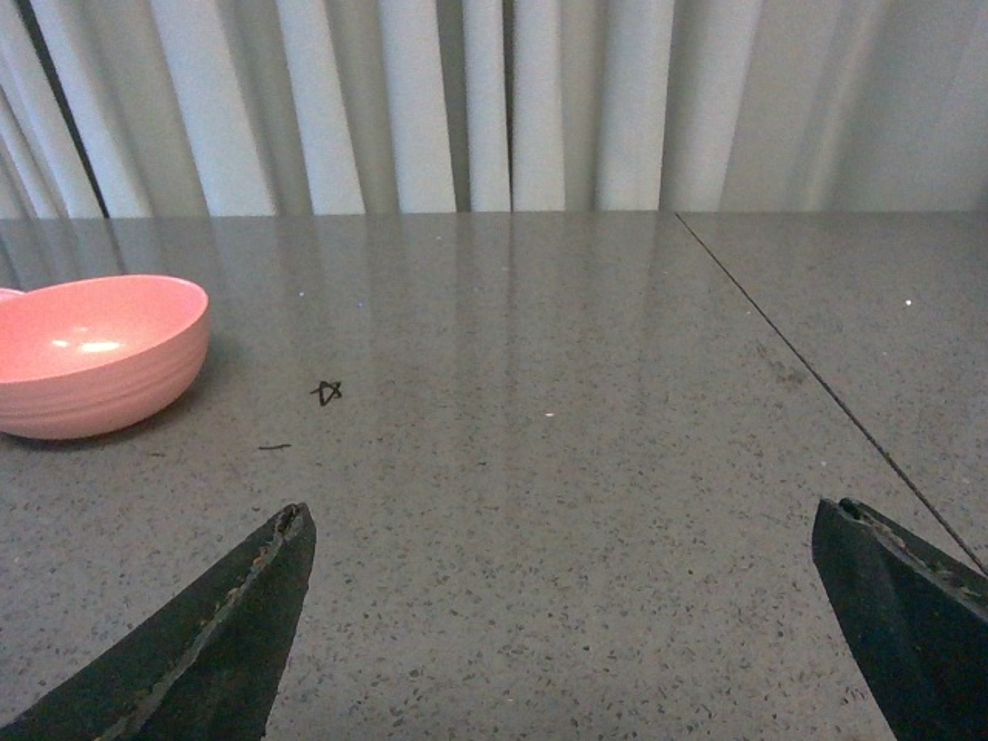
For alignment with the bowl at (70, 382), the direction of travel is left.
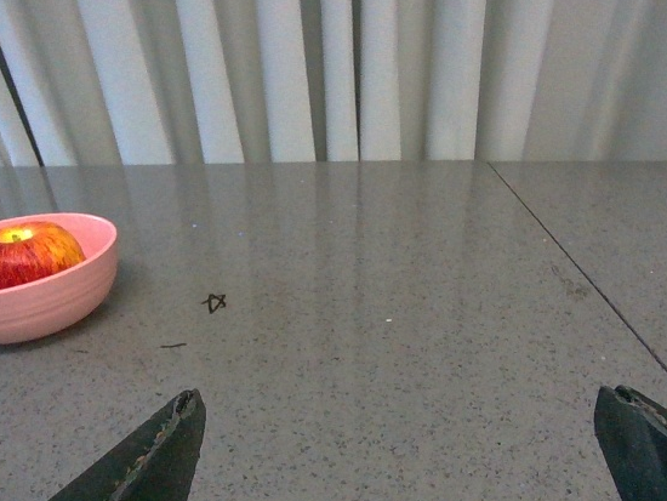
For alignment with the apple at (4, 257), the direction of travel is left.
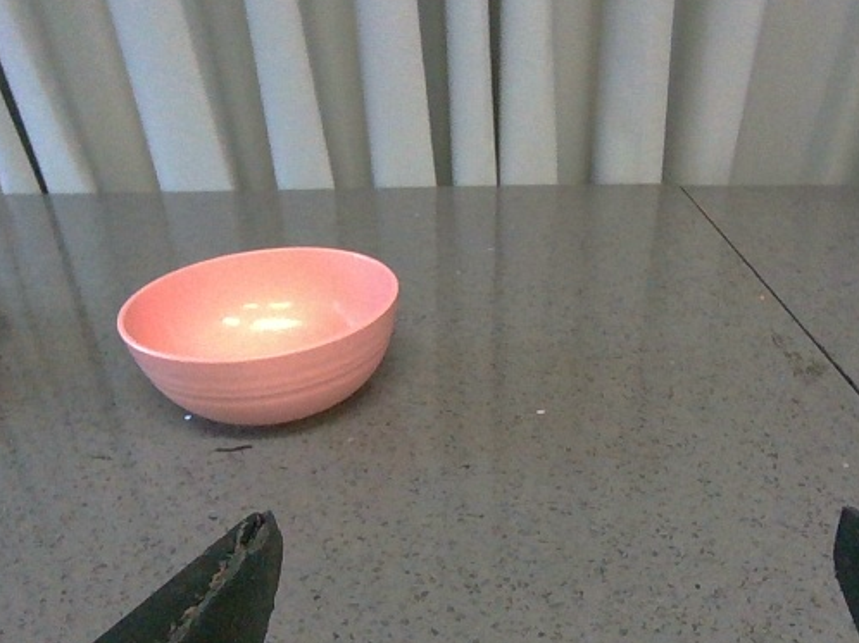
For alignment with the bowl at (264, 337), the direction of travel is left.
